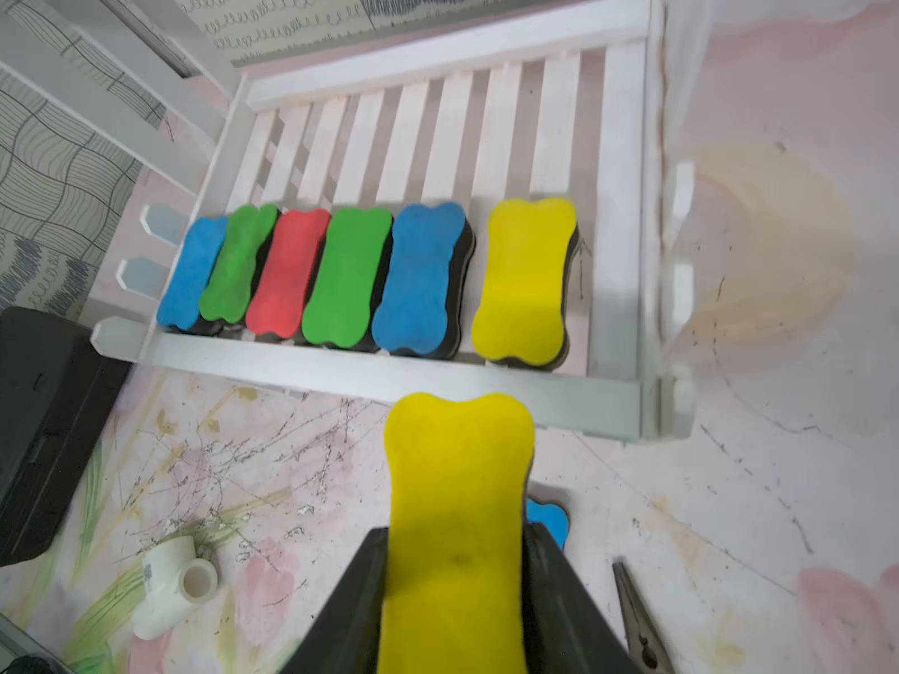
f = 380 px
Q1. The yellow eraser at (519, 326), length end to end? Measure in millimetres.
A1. About 66 millimetres.

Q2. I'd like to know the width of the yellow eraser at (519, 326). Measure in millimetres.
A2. About 33 millimetres.

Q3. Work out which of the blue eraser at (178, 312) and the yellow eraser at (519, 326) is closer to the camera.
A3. The yellow eraser.

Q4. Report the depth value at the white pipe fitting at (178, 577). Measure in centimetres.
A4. About 31.0 centimetres.

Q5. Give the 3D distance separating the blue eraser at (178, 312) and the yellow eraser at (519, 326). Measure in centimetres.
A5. About 20.6 centimetres.

